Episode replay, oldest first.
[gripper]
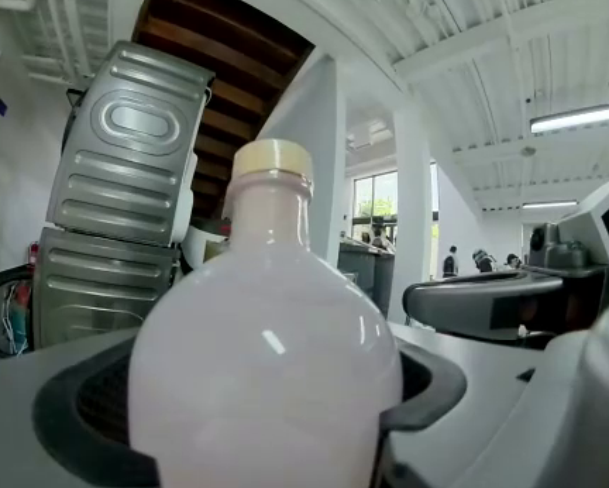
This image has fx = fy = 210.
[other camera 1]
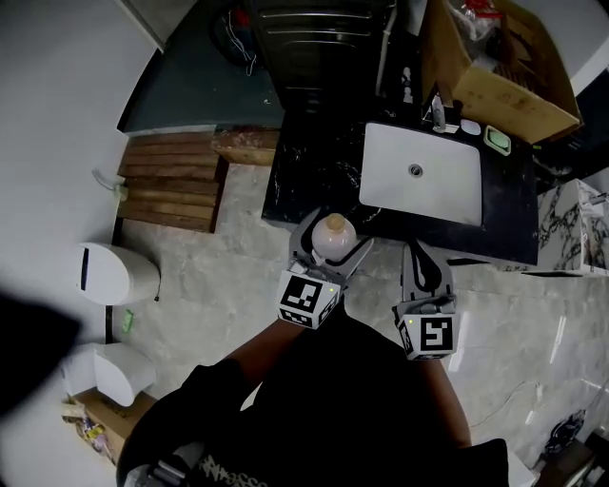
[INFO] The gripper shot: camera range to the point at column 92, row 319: 50.8 cm
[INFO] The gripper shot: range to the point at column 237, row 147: 193.3 cm
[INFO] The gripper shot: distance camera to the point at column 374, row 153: 497.1 cm
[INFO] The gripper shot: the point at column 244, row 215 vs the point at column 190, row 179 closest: the point at column 244, row 215
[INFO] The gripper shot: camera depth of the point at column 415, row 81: 146.9 cm
